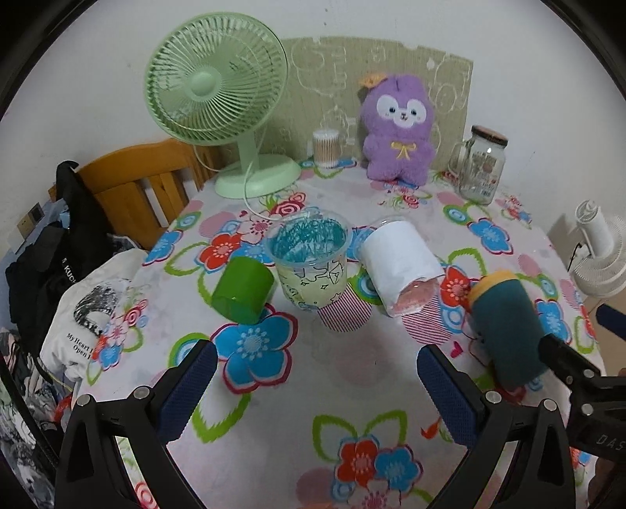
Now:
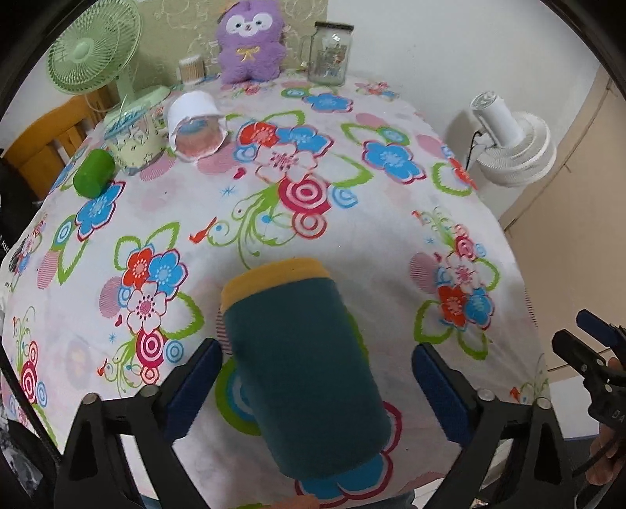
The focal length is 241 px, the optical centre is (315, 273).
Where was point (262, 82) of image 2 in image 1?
[414, 187]
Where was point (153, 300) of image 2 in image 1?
[385, 497]
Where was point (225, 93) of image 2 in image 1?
[382, 197]
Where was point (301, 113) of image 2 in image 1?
[477, 253]
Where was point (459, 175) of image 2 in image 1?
[587, 327]
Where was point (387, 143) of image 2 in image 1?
[547, 300]
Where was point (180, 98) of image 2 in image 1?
[386, 228]
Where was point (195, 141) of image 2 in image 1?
[408, 299]
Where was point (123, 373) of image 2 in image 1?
out of view
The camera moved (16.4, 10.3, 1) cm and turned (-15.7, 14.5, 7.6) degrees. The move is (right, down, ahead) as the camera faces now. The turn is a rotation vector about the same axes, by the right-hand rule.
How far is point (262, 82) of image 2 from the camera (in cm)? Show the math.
Same point in image 1: (414, 187)
Lens distortion: too large to triangulate
Estimated depth ≈ 36.6 cm
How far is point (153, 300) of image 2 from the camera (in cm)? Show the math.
Same point in image 1: (385, 497)
Lens distortion: too large to triangulate
Estimated depth ≈ 15.9 cm
